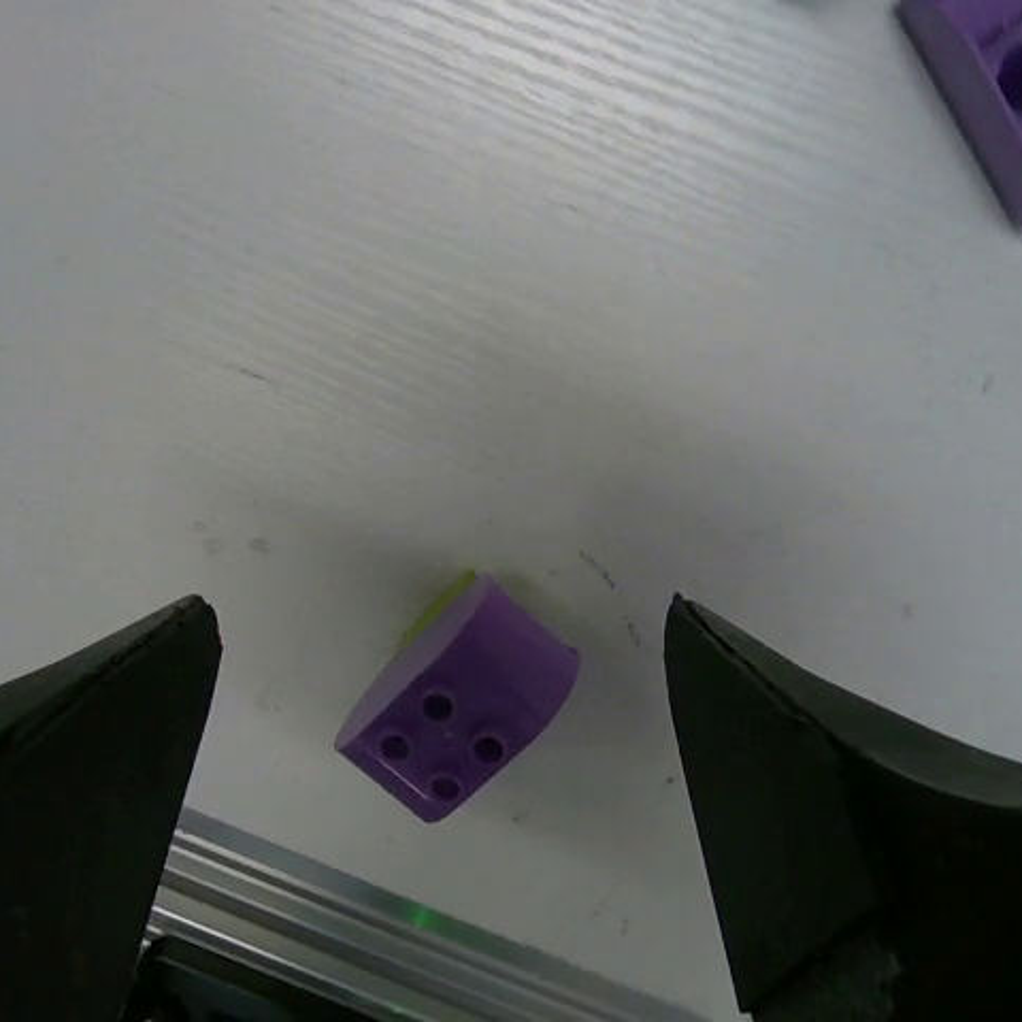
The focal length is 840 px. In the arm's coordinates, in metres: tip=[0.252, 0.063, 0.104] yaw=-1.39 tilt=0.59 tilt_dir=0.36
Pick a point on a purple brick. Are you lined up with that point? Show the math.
Purple brick: pixel (477, 686)
Spot straight below the gripper: (493, 480)
Gap right in the image ≈ 0.003 m
Gap up in the image ≈ -0.036 m
Image right, in the arm's axes = (cos(yaw), sin(yaw)) = (cos(-1.39), sin(-1.39)) = (0.180, -0.984)
Image up, in the arm's axes = (-sin(yaw), cos(yaw)) = (0.984, 0.180)
Move = gap right * image right + gap up * image up = 0.003 * (0.180, -0.984) + (-0.036) * (0.984, 0.180) = (-0.035, -0.009) m
Goal = tip + move = (0.252, 0.063) + (-0.035, -0.009) = (0.217, 0.054) m
Length of the move = sqrt((-0.035)^2 + (-0.009)^2) = 0.036 m
Lined up (within 0.02 m)? 0.036 >= 0.02, so no
